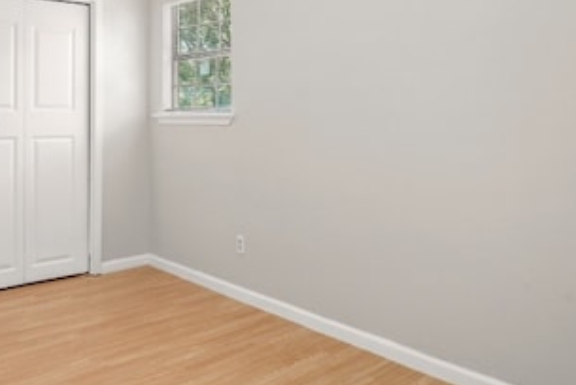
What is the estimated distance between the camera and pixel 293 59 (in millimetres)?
3264

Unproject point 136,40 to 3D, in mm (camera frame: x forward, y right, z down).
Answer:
(4395, -1214, -1231)

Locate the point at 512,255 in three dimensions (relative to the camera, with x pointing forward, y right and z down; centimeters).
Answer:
(241, 95, 25)

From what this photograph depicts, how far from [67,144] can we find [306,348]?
2378mm

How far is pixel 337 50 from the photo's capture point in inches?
118

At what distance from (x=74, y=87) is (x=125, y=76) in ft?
1.33

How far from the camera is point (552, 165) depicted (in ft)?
7.34

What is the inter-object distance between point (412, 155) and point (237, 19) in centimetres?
164

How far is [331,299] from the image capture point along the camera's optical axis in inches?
127

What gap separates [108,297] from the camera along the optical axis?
389cm

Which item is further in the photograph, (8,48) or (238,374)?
(8,48)

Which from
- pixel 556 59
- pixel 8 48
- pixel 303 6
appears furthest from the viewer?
pixel 8 48

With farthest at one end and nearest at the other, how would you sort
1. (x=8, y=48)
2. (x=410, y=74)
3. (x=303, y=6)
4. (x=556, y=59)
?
(x=8, y=48), (x=303, y=6), (x=410, y=74), (x=556, y=59)

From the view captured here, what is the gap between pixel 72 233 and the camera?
4307 millimetres

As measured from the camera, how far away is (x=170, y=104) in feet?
14.7

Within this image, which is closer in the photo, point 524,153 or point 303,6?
point 524,153

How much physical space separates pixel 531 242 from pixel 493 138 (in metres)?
0.45

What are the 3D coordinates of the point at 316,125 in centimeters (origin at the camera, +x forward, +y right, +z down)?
(318, 16, -39)

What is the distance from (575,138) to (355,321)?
4.91 feet

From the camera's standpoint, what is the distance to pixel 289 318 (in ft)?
11.4

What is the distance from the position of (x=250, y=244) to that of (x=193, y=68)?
1480 millimetres

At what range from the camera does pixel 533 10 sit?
220 centimetres

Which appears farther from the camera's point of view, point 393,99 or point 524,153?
point 393,99
